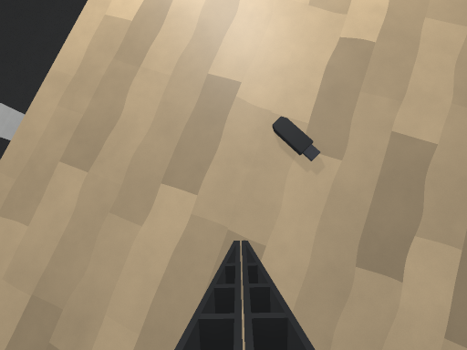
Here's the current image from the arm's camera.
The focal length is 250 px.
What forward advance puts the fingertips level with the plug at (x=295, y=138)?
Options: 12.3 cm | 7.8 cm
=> 12.3 cm
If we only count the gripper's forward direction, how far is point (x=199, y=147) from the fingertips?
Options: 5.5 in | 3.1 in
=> 5.5 in
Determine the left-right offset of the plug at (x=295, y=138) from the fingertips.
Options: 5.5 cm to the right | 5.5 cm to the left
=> 5.5 cm to the right
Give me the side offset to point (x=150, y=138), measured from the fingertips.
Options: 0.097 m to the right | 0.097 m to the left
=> 0.097 m to the left
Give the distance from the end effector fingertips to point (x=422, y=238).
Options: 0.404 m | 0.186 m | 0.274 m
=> 0.186 m
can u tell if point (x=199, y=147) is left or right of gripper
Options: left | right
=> left
